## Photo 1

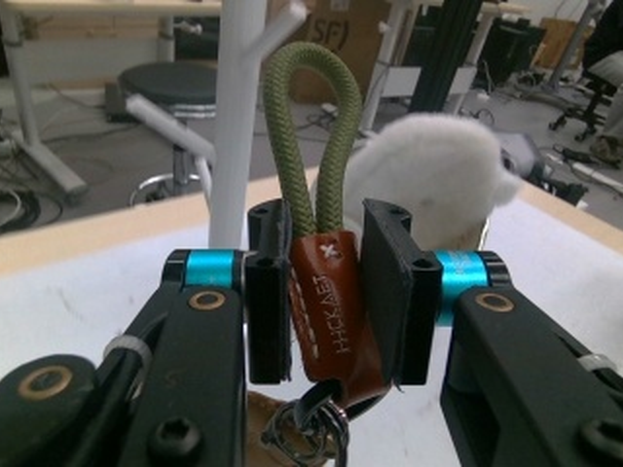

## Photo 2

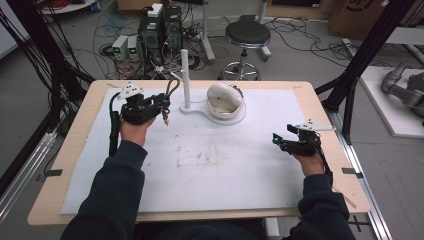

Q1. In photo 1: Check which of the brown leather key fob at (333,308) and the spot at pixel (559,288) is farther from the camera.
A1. the spot at pixel (559,288)

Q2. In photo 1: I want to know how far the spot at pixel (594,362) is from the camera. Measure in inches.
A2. 2.6 inches

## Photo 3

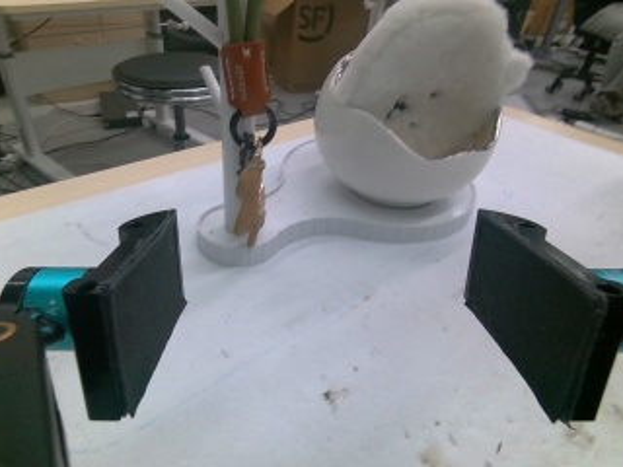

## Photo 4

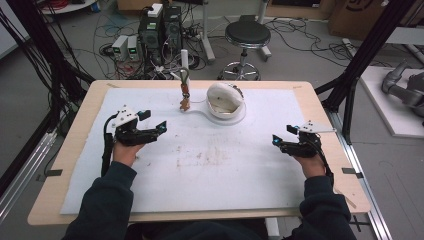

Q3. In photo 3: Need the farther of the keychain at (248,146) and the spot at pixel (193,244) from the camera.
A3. the spot at pixel (193,244)

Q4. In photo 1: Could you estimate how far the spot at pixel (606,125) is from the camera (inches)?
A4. 115.9 inches

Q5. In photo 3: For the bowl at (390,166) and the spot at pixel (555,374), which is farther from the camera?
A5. the bowl at (390,166)

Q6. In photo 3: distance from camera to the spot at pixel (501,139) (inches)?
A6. 20.3 inches

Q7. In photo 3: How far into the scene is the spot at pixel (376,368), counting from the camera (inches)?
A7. 8.8 inches

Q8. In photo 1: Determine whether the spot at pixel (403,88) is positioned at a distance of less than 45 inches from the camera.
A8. no

